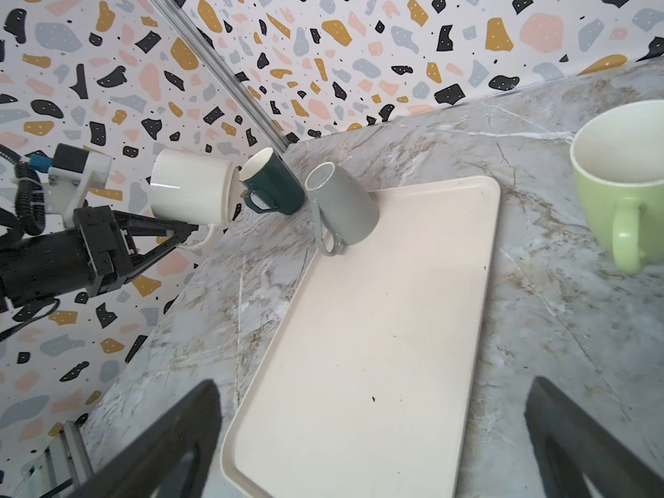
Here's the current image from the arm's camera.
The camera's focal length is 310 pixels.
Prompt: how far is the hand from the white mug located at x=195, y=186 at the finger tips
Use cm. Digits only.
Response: 35.3

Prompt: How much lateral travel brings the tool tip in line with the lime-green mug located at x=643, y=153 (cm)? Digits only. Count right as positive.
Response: 21.5

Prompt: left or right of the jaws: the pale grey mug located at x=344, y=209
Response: left

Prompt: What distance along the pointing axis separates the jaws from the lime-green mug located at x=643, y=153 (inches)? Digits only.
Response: 7.3

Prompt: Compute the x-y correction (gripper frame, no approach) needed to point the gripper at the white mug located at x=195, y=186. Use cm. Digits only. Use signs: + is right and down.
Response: (-21.2, 4.6)

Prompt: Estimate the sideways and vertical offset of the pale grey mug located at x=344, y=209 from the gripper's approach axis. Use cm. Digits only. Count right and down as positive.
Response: (-4.4, 9.8)

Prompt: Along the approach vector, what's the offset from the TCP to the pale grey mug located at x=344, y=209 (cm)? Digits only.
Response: 33.0

